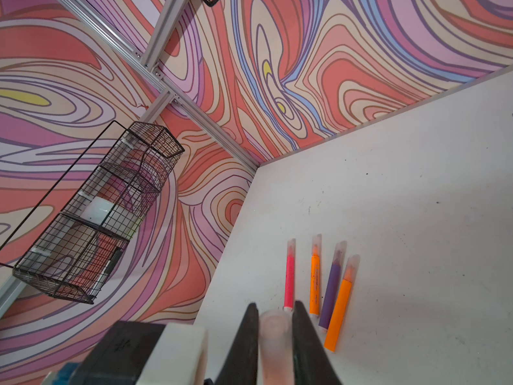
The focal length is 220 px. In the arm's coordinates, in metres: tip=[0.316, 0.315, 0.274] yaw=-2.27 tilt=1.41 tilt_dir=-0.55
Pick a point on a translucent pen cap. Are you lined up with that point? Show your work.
Translucent pen cap: at (354, 260)
Going straight down, the gripper lands at: (269, 314)
Error right in the picture ≈ -0.040 m, ignoring height (the point only appears right of the landing spot because of the viewpoint)
Error up in the picture ≈ 0.166 m
Picture right, in the arm's axes = (cos(yaw), sin(yaw)) = (cos(-2.27), sin(-2.27)) = (-0.644, -0.765)
Picture up, in the arm's axes = (-sin(yaw), cos(yaw)) = (0.765, -0.644)
Move = error right × picture right + error up × picture up = -0.040 × (-0.644, -0.765) + 0.166 × (0.765, -0.644) = (0.153, -0.076) m
New position = tip + move = (0.316, 0.315) + (0.153, -0.076) = (0.469, 0.239) m
Distance to move = √(0.153² + (-0.076)²) = 0.171 m
Lined up (within 0.02 m)? 0.171 ≥ 0.02, so no
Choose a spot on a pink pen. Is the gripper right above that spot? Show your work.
Pink pen: at (289, 279)
Going straight down, the gripper lands at: (269, 314)
Error right in the picture ≈ -0.171 m, ignoring height (the point only appears right of the landing spot because of the viewpoint)
Error up in the picture ≈ 0.183 m
Picture right, in the arm's axes = (cos(yaw), sin(yaw)) = (cos(-2.27), sin(-2.27)) = (-0.644, -0.765)
Picture up, in the arm's axes = (-sin(yaw), cos(yaw)) = (0.765, -0.644)
Move = error right × picture right + error up × picture up = -0.171 × (-0.644, -0.765) + 0.183 × (0.765, -0.644) = (0.250, 0.013) m
New position = tip + move = (0.316, 0.315) + (0.250, 0.013) = (0.566, 0.328) m
Distance to move = √(0.250² + 0.013²) = 0.250 m
Lined up (within 0.02 m)? 0.250 ≥ 0.02, so no
